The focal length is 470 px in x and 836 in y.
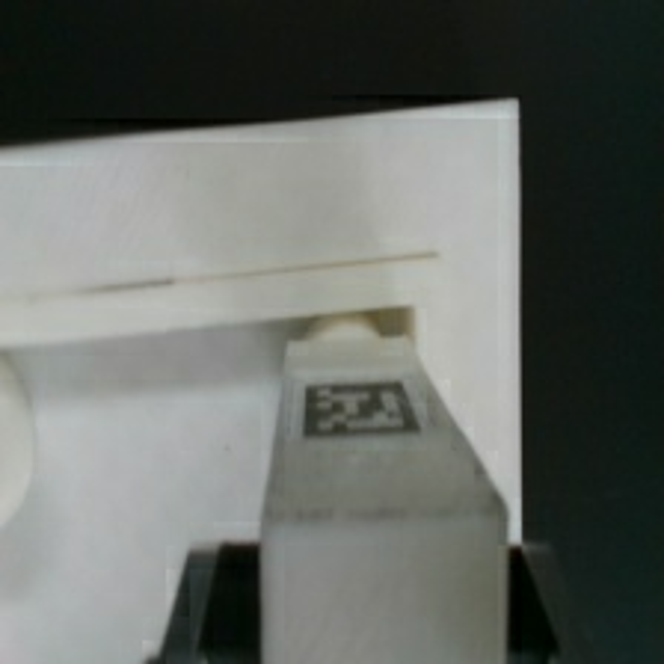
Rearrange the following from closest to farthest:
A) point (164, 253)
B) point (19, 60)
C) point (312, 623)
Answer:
point (312, 623)
point (164, 253)
point (19, 60)

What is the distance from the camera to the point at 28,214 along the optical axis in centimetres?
11.4

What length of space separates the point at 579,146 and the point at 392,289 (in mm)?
70

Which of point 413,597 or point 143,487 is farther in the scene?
point 143,487

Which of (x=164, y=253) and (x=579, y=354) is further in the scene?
(x=579, y=354)

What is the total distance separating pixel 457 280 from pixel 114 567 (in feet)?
0.388

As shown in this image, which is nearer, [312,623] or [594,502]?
[312,623]

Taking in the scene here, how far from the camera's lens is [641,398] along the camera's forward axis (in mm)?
151

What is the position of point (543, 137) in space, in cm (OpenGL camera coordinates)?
(6.3, 3.2, -14.2)

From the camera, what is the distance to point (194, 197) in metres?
0.114

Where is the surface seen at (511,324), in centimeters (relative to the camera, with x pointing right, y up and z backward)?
(4.4, 0.0, -11.9)

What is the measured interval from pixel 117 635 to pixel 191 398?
5.2 centimetres

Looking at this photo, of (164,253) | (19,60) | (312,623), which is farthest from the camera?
(19,60)

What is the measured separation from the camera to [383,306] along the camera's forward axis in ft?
0.387

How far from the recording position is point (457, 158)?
0.377 feet

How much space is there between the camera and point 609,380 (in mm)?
150

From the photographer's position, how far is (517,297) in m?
0.118

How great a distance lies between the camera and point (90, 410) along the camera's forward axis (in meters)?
0.146

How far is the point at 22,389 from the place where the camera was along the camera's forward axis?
144 mm

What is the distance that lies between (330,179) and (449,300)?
3.4 cm

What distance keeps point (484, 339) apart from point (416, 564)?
0.067 meters

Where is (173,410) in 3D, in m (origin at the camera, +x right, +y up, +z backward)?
(-0.051, -0.015, -0.146)

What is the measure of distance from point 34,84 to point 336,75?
0.089 meters
